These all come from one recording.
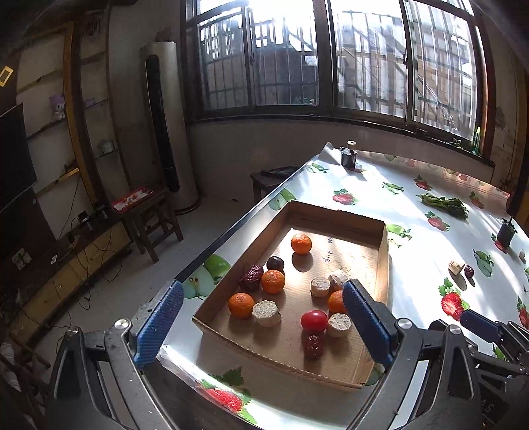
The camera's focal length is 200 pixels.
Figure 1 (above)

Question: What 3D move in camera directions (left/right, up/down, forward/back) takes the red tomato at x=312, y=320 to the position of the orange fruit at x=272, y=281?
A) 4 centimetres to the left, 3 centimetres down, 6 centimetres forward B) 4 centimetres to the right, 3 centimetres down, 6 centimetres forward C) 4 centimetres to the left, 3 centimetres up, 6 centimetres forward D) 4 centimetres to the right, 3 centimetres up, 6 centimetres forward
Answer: C)

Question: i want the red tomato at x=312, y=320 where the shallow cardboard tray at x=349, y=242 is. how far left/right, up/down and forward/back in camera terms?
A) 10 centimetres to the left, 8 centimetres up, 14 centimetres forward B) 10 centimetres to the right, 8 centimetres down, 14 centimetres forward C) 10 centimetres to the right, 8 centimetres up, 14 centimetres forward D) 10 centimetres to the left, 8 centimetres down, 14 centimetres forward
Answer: C)

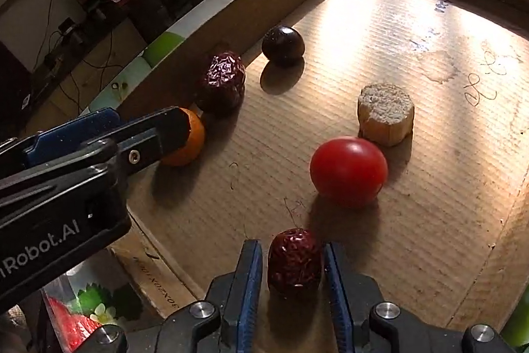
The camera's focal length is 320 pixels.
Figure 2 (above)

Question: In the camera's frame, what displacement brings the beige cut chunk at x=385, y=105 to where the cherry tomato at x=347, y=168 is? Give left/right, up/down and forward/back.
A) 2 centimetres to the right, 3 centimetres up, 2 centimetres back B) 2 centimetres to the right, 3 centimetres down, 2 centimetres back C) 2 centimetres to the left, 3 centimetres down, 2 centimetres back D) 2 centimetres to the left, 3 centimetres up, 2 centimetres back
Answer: C)

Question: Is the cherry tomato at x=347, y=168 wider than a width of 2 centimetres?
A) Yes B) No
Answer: A)

